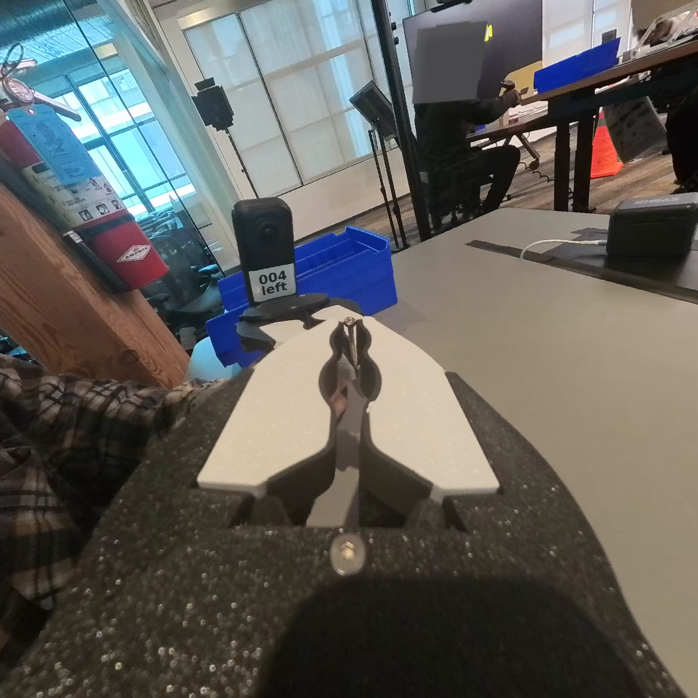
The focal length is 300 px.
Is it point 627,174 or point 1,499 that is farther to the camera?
point 627,174

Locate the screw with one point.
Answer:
(354, 346)

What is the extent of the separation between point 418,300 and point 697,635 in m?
0.399

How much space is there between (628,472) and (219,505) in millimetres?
253

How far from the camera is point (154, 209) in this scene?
3900mm

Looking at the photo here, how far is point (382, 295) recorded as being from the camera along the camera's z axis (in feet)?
1.542

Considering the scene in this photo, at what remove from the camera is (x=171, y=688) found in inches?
1.48

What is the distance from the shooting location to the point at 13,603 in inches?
7.92

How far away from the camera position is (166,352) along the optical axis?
73.9 cm

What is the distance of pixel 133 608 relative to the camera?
0.044 meters

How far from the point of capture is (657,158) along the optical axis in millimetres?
2850

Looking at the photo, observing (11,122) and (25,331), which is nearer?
(11,122)

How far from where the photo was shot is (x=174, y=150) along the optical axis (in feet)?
12.048

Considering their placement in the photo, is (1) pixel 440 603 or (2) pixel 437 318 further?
(2) pixel 437 318

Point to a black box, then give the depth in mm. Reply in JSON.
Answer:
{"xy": [651, 228], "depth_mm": 353}

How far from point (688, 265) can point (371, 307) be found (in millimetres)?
371

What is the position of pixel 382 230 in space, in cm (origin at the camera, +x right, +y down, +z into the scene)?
(41.8, -151.8, 386.1)

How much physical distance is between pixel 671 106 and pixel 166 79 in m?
4.555

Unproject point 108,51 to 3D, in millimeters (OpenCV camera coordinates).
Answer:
(-2488, -3085, 3095)
